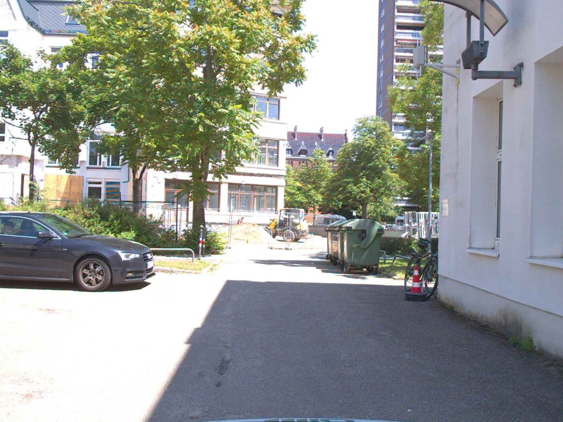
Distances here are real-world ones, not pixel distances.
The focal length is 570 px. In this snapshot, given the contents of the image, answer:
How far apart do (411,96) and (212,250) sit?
9.82 meters

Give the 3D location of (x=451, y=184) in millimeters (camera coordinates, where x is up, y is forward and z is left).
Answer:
(429, 9801, -2925)

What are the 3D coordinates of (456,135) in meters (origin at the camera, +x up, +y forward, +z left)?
(1.21, 9.64, -2.96)

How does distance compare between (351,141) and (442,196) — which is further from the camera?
(351,141)

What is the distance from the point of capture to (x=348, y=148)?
200ft

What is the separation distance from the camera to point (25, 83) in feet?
63.9

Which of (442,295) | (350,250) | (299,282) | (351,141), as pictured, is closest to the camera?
(442,295)

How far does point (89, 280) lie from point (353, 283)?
5663 mm

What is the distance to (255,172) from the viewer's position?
52.3 m

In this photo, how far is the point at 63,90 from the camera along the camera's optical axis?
67.1 ft

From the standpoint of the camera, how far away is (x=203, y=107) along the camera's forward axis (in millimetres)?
19561

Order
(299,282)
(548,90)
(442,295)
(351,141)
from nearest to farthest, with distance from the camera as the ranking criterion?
(548,90), (442,295), (299,282), (351,141)

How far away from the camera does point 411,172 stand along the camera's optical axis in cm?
2586

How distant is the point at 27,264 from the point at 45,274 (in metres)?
0.37

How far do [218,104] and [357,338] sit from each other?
1330cm

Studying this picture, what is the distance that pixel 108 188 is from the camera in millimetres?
52829

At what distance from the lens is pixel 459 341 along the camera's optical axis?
23.1 ft

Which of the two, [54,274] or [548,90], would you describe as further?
[54,274]

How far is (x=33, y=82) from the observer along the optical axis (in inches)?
762

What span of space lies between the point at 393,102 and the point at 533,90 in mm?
15770

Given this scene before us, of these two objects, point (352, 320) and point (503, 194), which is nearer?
point (503, 194)

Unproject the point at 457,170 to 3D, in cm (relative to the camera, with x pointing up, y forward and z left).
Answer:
(65, 953, -295)

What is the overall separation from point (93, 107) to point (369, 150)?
4581cm
